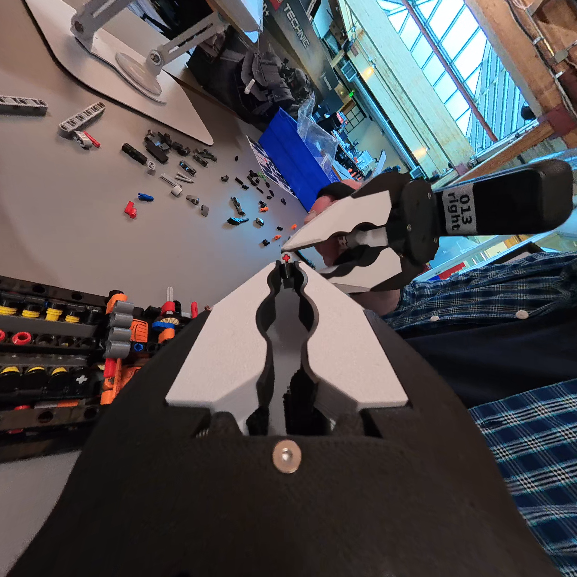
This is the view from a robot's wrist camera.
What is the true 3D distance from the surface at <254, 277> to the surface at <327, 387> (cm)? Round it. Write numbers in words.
six centimetres
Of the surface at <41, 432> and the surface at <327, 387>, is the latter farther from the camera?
no
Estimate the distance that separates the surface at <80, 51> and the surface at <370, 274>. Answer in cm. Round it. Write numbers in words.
forty-three centimetres
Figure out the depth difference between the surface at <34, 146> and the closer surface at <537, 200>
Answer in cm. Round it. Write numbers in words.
four centimetres
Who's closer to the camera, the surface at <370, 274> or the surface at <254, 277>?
the surface at <254, 277>
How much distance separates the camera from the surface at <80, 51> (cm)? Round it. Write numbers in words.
twenty-nine centimetres
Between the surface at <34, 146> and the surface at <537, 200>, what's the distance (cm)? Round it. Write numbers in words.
thirty-seven centimetres
